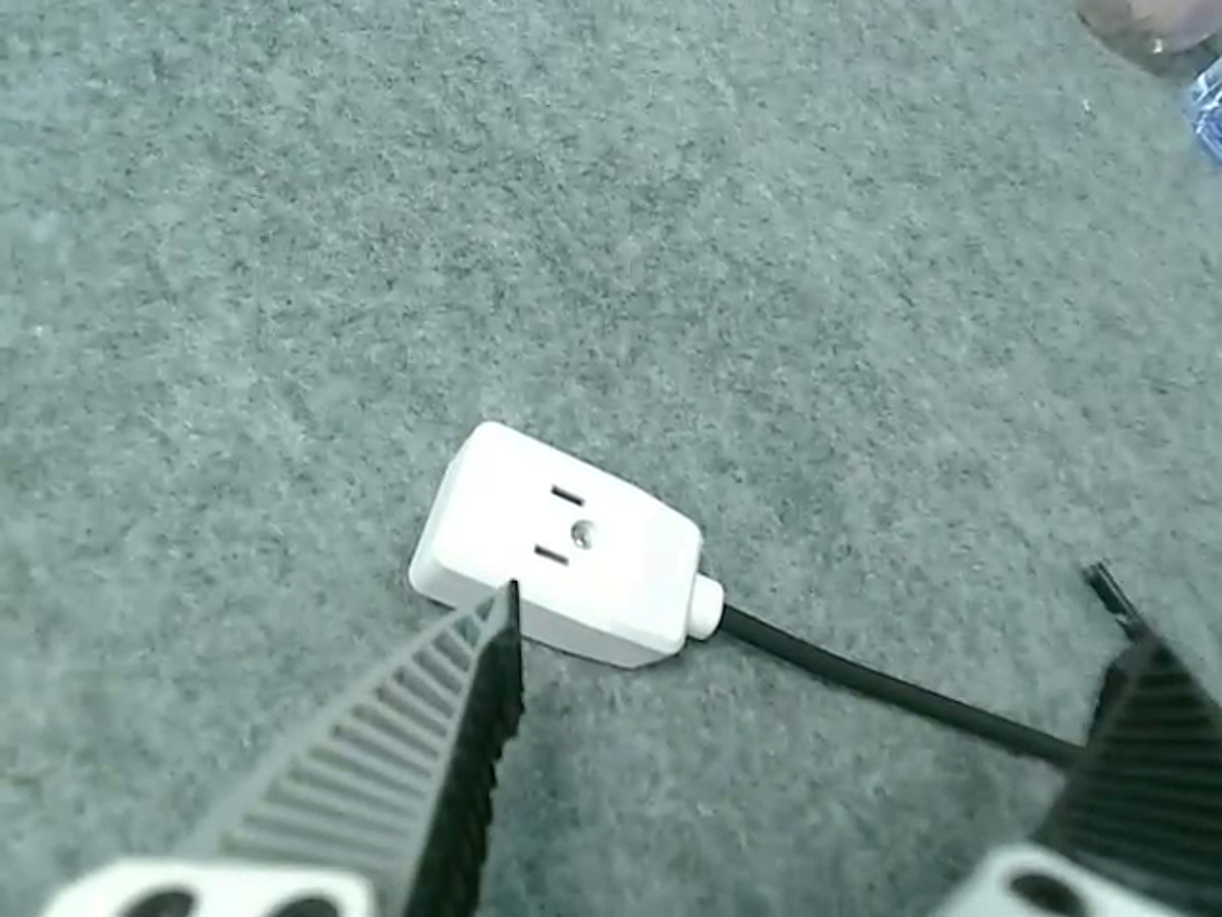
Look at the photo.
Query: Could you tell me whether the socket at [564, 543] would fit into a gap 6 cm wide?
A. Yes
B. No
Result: A
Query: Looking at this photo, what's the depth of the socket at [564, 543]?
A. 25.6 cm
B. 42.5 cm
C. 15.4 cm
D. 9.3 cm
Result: C
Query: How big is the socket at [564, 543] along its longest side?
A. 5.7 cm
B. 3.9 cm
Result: A
